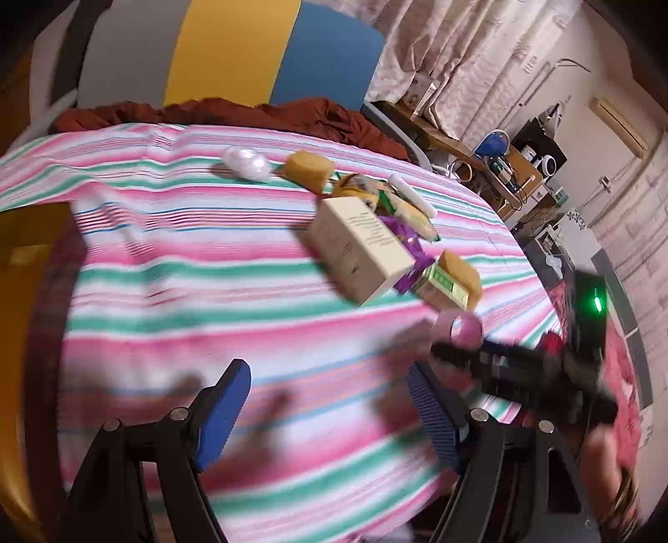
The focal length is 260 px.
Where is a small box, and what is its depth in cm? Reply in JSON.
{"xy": [365, 259], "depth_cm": 21.9}
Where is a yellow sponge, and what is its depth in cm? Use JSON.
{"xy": [307, 168], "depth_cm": 29.6}
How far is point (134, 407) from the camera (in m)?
0.123
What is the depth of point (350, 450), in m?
0.166
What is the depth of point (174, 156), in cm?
26.6
